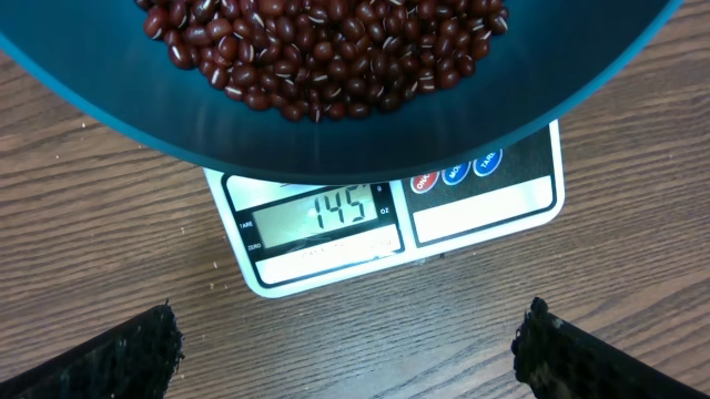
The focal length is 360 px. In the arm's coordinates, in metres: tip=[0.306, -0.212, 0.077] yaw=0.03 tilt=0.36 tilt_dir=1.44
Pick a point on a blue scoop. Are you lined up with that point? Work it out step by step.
Blue scoop: at (78, 42)
Spot straight below the gripper: (345, 259)
Gap right in the image ≈ -0.063 m
Gap up in the image ≈ 0.070 m
Image right, in the arm's axes = (cos(yaw), sin(yaw)) = (cos(0.03), sin(0.03)) = (1.000, 0.030)
Image up, in the arm's axes = (-sin(yaw), cos(yaw)) = (-0.030, 1.000)
Move = gap right × image right + gap up × image up = -0.063 × (1.000, 0.030) + 0.070 × (-0.030, 1.000) = (-0.065, 0.068) m
Goal = tip + move = (0.306, -0.212) + (-0.065, 0.068) = (0.241, -0.144) m
Length of the move = √((-0.065)² + 0.068²) = 0.094 m
Lined up (within 0.02 m)? 0.094 ≥ 0.02, so no
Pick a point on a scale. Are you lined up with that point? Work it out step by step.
Scale: at (316, 234)
Spot straight below the gripper: (345, 259)
Gap right in the image ≈ -0.013 m
Gap up in the image ≈ 0.011 m
Image right, in the arm's axes = (cos(yaw), sin(yaw)) = (cos(0.03), sin(0.03)) = (1.000, 0.030)
Image up, in the arm's axes = (-sin(yaw), cos(yaw)) = (-0.030, 1.000)
Move = gap right × image right + gap up × image up = -0.013 × (1.000, 0.030) + 0.011 × (-0.030, 1.000) = (-0.013, 0.011) m
Goal = tip + move = (0.306, -0.212) + (-0.013, 0.011) = (0.293, -0.201) m
Length of the move = √((-0.013)² + 0.011²) = 0.017 m
Lined up (within 0.02 m)? 0.017 < 0.02, so yes
